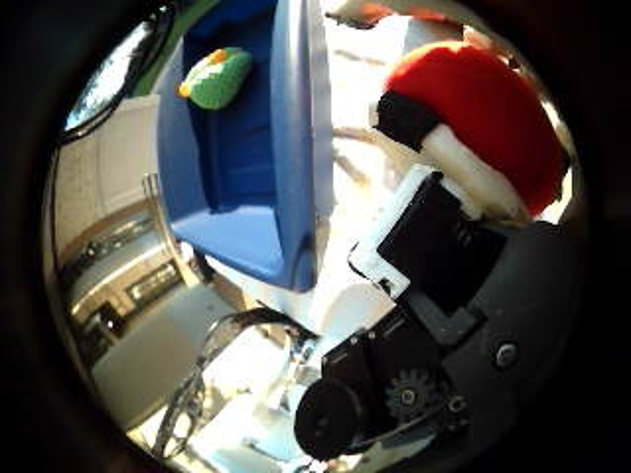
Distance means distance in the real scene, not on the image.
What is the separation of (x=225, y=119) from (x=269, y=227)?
7.26 inches

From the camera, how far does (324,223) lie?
0.17 meters

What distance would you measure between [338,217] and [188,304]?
4.45m

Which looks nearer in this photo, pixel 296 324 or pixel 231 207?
pixel 231 207

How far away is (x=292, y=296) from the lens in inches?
9.69

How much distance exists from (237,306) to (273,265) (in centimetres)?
348.7

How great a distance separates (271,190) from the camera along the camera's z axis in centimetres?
17.6

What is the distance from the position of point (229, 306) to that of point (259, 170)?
387.5 centimetres

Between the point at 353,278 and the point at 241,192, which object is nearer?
the point at 353,278

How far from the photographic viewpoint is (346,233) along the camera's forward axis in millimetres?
158

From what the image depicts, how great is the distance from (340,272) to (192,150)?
0.932 feet

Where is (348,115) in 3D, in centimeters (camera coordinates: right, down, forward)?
(3.1, -10.6, 11.1)

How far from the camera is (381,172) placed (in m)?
0.12

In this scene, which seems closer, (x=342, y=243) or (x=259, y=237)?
(x=259, y=237)

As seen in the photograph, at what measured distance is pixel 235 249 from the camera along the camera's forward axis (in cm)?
10.8

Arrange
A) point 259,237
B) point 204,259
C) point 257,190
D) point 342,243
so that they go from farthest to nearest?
point 204,259
point 257,190
point 342,243
point 259,237

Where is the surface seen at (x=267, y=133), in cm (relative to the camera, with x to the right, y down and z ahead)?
(-5.4, -11.5, 14.9)

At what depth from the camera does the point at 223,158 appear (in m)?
0.19

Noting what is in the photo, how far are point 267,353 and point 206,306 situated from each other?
1.86 meters

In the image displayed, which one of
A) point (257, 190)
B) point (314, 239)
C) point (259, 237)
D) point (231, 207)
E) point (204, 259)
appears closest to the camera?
point (314, 239)

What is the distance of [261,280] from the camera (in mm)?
88

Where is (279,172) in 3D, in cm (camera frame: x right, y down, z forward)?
(-1.3, -2.3, 5.4)

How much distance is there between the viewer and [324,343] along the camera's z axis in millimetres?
275
